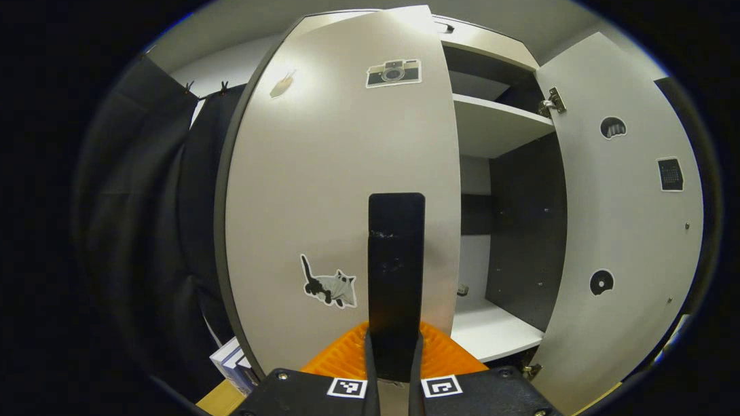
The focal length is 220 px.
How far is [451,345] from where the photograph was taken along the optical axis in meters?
0.082

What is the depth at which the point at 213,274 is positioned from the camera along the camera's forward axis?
0.353 meters

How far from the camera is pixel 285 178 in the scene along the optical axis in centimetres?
14.3

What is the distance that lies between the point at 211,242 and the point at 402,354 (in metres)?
0.443

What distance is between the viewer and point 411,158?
0.119m

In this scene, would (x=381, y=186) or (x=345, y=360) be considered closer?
(x=345, y=360)

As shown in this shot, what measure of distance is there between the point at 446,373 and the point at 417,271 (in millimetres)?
54

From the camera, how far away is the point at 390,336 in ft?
0.287

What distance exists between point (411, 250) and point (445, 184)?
0.048m

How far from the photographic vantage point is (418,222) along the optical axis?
0.297 feet

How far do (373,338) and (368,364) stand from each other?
1.7 cm

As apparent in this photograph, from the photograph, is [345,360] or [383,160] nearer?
[345,360]

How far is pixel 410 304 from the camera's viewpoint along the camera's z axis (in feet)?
0.284

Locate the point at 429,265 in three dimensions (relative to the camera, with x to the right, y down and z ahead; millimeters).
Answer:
(33, 36, 114)

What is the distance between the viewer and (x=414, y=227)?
0.297 feet

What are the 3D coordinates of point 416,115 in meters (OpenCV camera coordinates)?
(0.027, -0.066, 0.122)

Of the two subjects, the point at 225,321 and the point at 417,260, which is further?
the point at 225,321

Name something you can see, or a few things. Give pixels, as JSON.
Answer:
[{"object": "shelves", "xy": [495, 125]}]
